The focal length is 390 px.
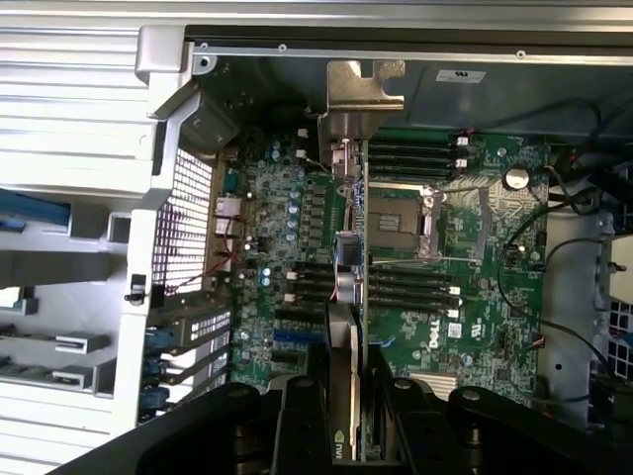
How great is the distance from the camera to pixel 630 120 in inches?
11.43

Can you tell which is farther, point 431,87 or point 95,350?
point 95,350

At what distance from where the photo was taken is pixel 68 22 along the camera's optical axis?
44.6 centimetres

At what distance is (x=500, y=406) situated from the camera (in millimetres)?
97

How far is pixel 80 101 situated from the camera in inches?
17.46

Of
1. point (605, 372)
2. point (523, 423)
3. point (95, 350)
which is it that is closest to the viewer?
point (523, 423)

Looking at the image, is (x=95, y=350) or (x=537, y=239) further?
(x=95, y=350)

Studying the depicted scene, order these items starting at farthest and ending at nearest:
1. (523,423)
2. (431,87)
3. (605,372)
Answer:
(605,372) > (431,87) > (523,423)

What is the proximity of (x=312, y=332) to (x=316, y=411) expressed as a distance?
284 millimetres

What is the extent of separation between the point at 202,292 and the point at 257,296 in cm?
5.8

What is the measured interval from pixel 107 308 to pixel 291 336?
20.7 centimetres

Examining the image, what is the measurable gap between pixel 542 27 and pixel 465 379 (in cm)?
34.6

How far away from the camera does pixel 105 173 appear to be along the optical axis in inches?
17.14

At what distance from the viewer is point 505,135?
1.170 ft

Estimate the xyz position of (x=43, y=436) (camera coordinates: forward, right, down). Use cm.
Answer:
(42.8, -30.3, 21.7)

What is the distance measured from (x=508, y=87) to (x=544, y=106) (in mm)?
46

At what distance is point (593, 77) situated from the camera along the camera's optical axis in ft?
0.763

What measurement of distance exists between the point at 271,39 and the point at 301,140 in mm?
140

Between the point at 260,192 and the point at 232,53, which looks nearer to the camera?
the point at 232,53

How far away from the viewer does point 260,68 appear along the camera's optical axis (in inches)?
10.25

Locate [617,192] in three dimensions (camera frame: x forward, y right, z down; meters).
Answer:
(0.329, 0.258, -0.042)

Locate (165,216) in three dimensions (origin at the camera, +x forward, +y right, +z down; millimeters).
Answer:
(278, -108, -18)

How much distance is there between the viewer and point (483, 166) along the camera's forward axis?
358mm
